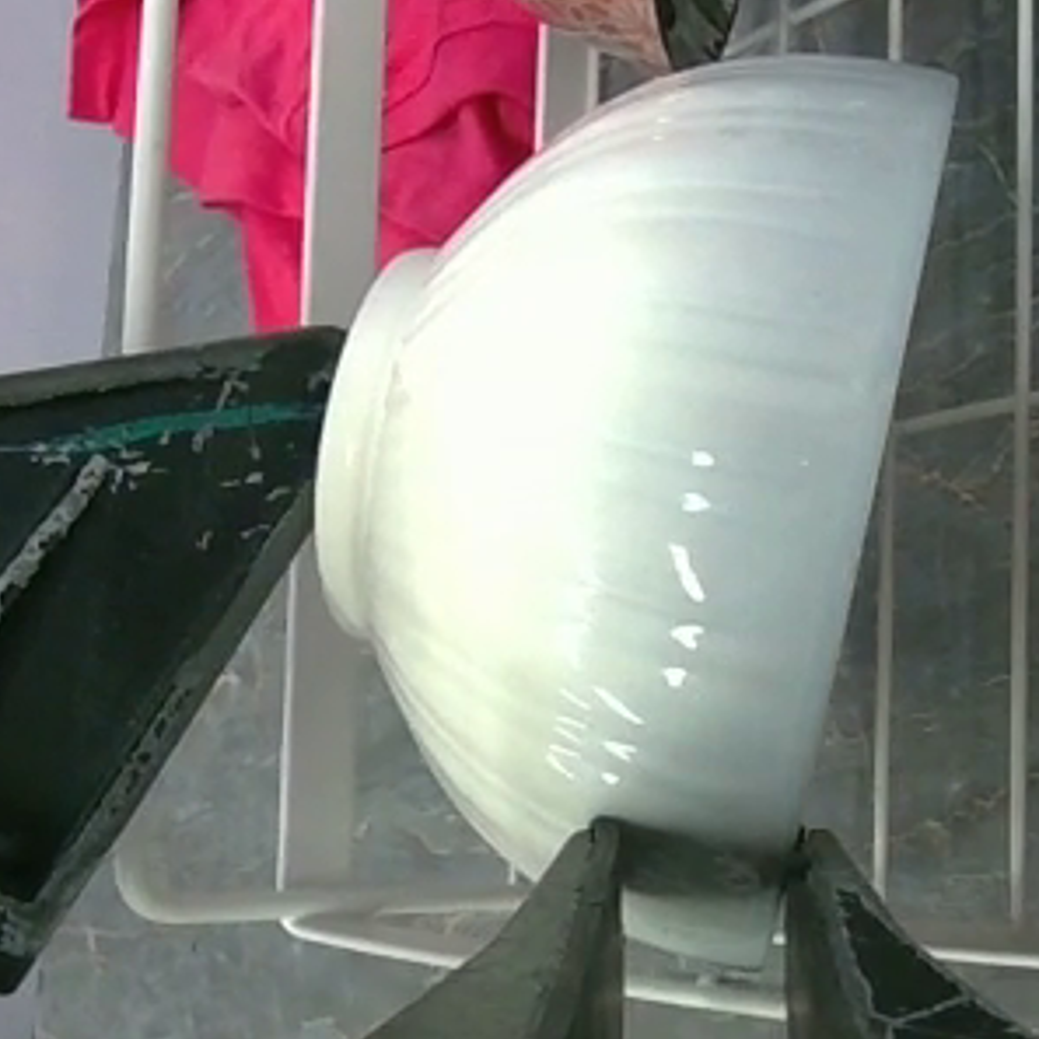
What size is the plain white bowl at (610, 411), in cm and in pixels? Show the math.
Real span ≈ 8.9 cm
Opposite edges: (514, 861), (681, 74)
Span in the image = √((681 - 514)² + (861 - 74)²) = 805 px
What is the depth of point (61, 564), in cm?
15.4
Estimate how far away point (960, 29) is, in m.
0.281
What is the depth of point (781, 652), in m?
0.133
